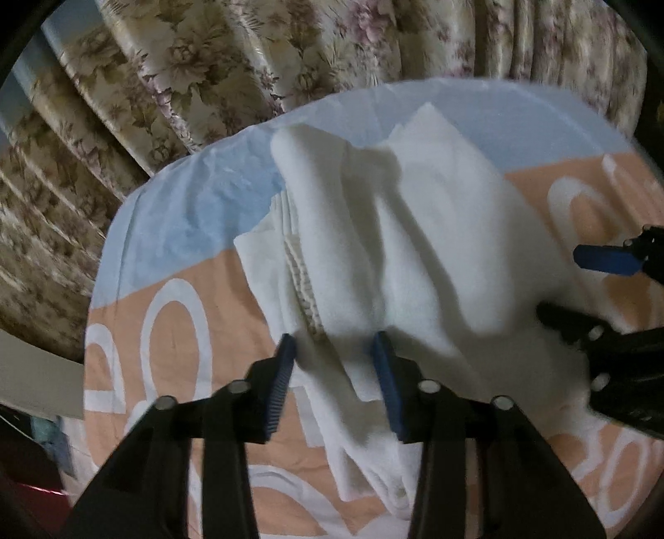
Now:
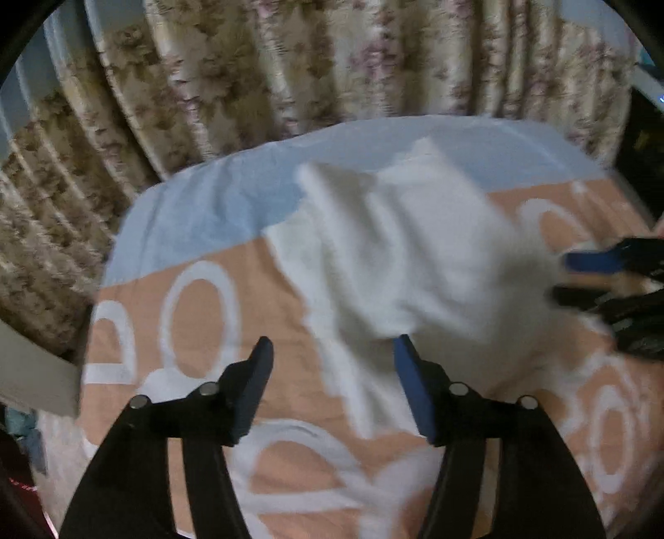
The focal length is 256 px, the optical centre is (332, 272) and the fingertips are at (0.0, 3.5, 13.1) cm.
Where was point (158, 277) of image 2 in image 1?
[136, 298]
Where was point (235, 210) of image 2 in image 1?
[207, 215]
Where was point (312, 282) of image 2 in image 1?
[282, 307]
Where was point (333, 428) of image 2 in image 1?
[311, 479]
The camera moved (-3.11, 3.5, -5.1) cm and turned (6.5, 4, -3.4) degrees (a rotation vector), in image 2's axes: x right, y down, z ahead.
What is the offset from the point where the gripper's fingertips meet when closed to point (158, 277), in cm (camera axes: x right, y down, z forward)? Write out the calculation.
Same point in image 1: (136, 298)
Lens distortion: too large to triangulate
Depth by eye ≈ 26.0 cm
Right of the camera ≈ -21.2 cm
Down from the camera ≈ 0.7 cm
Offset = (right, down, depth) − fingertips = (-21.2, 0.7, 26.0) − (0.0, 3.5, 13.1) = (-21.2, -2.8, 12.9) cm
Is that point where the fingertips would close? no
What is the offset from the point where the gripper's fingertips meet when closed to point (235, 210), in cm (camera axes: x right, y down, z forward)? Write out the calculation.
Same point in image 1: (207, 215)
Lens distortion: too large to triangulate
Depth by eye ≈ 30.5 cm
Right of the camera ≈ -12.3 cm
Down from the camera ≈ -8.0 cm
Offset = (right, down, depth) − fingertips = (-12.3, -8.0, 30.5) − (0.0, 3.5, 13.1) = (-12.3, -11.5, 17.4) cm
Is that point where the fingertips would close? no
